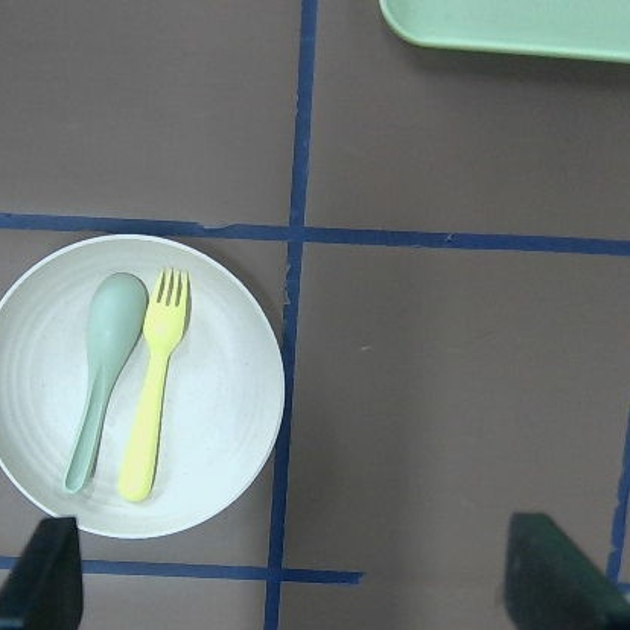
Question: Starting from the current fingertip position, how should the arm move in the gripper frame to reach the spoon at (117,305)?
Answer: 9.7 cm to the left, 1.3 cm up, 30.5 cm forward.

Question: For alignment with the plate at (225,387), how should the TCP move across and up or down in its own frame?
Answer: 2.9 cm to the left, 4.4 cm down.

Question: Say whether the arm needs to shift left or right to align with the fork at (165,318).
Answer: Left.

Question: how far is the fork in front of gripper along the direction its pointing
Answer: Roughly 30.6 cm.

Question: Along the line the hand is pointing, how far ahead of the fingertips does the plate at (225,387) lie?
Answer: Roughly 31.8 cm.

